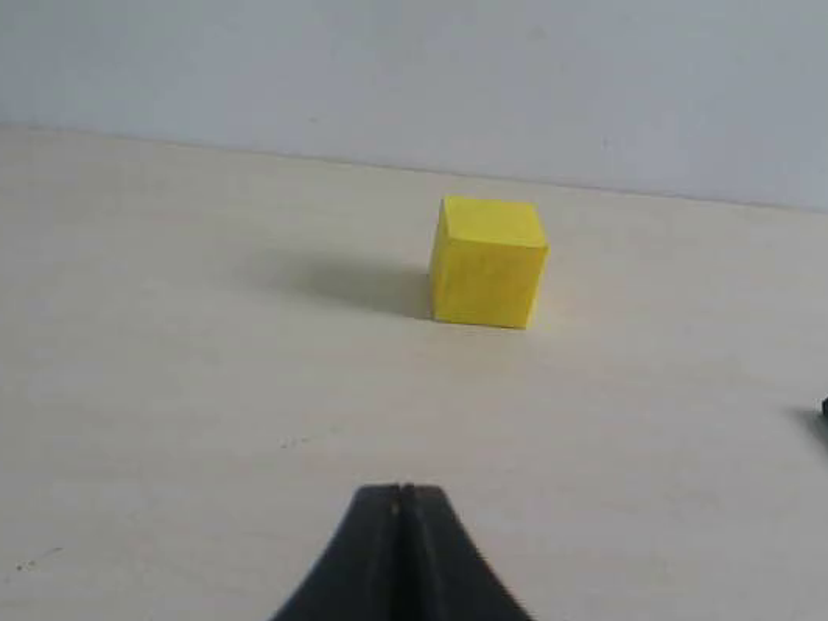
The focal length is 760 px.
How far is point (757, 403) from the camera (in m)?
0.441
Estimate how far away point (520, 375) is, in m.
0.440
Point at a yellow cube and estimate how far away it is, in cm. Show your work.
Pixel: (487, 262)
Edges: (483, 324), (495, 199)
Span in pixels = √((495 - 483)² + (324 - 199)²) = 126 px
Real span ≈ 7.9 cm
Distance = focal length · real span / span in pixels = 760 · 7.9 / 126 = 47.7 cm
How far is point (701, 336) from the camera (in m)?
0.492
